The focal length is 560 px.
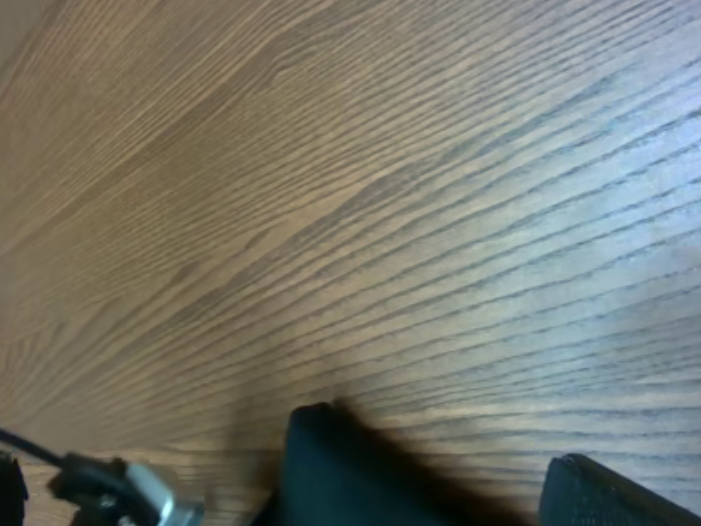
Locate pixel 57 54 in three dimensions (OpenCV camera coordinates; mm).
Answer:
(-248, -178, 448)

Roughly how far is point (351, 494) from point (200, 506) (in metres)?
0.076

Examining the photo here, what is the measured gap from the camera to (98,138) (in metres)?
0.424

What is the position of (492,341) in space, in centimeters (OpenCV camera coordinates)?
(6.5, 3.6, 26.7)

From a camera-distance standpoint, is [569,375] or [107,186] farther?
[107,186]

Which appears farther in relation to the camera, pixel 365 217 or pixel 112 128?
pixel 112 128

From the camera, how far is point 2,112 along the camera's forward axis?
50.8 centimetres

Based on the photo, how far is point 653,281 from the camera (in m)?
0.232

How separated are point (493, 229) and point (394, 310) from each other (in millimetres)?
65

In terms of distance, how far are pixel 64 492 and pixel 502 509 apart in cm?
21.2

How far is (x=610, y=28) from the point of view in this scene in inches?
9.23

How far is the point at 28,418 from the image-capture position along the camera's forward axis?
20.42 inches

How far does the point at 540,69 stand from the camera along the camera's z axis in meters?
0.249

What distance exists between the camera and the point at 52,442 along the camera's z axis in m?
0.496

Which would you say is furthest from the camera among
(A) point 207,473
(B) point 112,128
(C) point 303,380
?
(B) point 112,128

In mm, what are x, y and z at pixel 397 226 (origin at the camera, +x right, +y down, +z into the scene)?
(23, -19, 290)

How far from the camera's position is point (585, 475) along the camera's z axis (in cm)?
8.8

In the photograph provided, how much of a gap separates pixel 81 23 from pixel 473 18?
32.6 centimetres

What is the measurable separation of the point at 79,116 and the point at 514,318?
372mm

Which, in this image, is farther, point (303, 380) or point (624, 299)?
point (303, 380)

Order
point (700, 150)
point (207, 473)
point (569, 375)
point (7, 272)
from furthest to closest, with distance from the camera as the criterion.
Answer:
1. point (7, 272)
2. point (207, 473)
3. point (569, 375)
4. point (700, 150)

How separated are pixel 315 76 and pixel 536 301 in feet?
0.546

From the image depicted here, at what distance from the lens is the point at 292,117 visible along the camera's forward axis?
1.051ft
